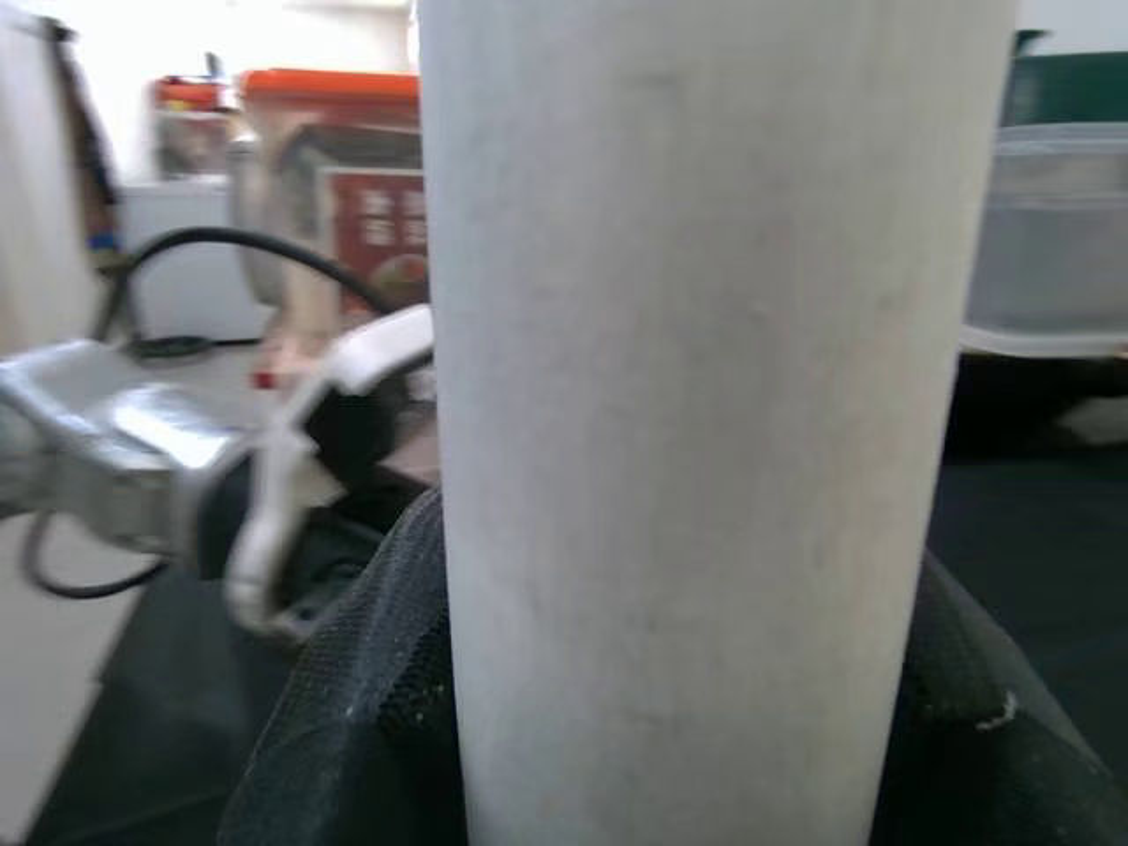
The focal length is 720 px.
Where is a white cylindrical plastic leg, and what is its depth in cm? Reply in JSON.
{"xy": [707, 207], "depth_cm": 5.0}
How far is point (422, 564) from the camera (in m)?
0.067
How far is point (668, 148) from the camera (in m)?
0.049
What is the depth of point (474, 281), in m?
0.055
